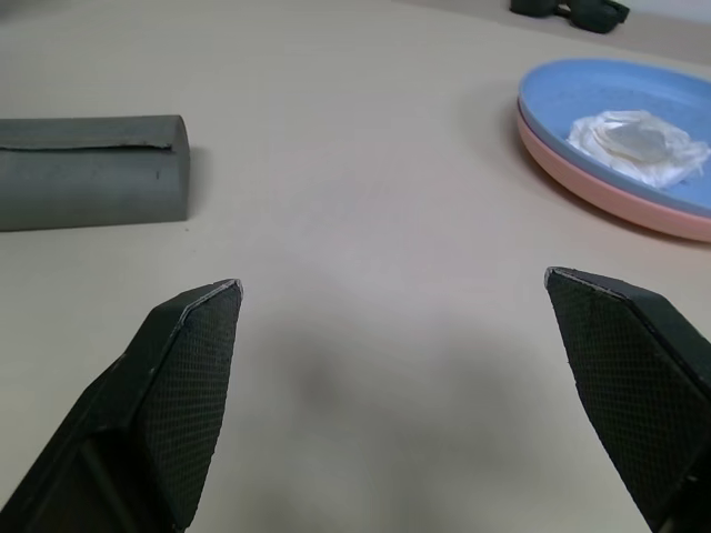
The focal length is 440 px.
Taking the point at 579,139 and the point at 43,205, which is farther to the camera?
the point at 579,139

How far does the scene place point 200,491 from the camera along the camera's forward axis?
75 mm

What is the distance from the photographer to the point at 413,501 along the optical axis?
11.9 cm

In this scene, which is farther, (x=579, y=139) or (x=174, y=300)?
(x=579, y=139)

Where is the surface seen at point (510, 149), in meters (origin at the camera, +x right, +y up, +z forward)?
(0.109, 0.081, 0.306)

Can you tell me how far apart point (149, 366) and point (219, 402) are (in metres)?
0.028

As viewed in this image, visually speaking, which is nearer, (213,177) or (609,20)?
(213,177)

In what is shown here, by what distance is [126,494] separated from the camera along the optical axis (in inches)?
2.35

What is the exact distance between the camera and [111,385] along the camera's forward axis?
6.0cm

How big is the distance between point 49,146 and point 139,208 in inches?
1.85

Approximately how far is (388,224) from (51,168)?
0.527 feet

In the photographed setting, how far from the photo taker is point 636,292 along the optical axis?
7.5cm

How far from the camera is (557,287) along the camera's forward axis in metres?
0.098

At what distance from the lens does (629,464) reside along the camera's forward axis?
2.83 inches

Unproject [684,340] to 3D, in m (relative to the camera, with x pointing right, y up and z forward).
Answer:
(0.049, -0.011, 0.065)

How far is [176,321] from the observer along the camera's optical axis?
0.231 feet

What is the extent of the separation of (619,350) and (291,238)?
0.169 metres

